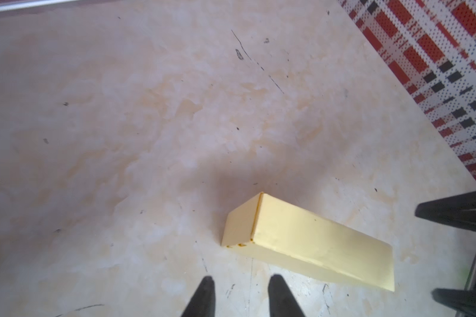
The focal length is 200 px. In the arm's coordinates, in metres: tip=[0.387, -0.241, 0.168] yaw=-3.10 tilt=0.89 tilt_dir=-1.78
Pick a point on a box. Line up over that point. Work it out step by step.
Box: pixel (308, 244)
Where the gripper would land: (200, 273)
Gap right in the picture ≈ 0.077 m
Gap up in the picture ≈ 0.024 m
Picture right, in the arm's axes = (cos(yaw), sin(yaw)) = (cos(-3.10), sin(-3.10)) = (-0.999, -0.042)
Picture up, in the arm's axes = (-sin(yaw), cos(yaw)) = (0.042, -0.999)
Move = gap right · picture right + gap up · picture up = 0.077 · (-0.999, -0.042) + 0.024 · (0.042, -0.999) = (-0.076, -0.027) m
New position = tip + move = (0.387, -0.241) + (-0.076, -0.027) = (0.311, -0.268) m
Length of the move = √((-0.076)² + (-0.027)²) = 0.081 m
Lined up already (within 0.02 m)? 0.081 ≥ 0.02, so no
